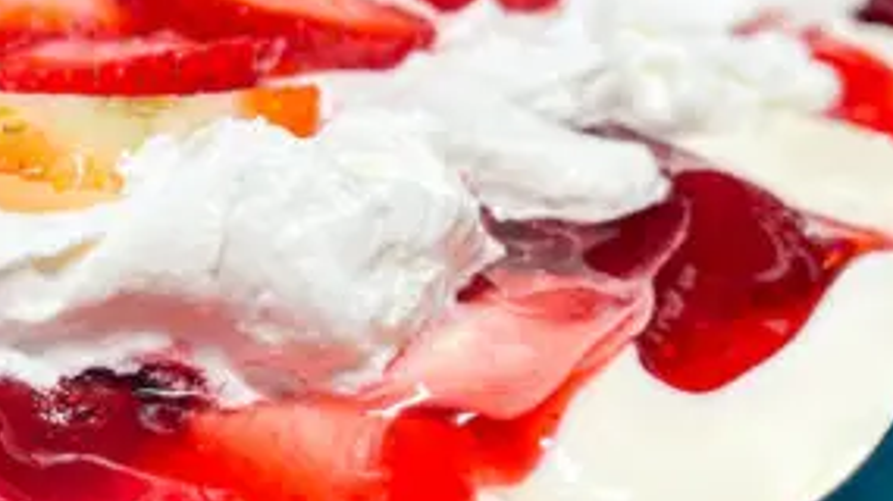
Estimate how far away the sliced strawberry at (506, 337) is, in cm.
22.3
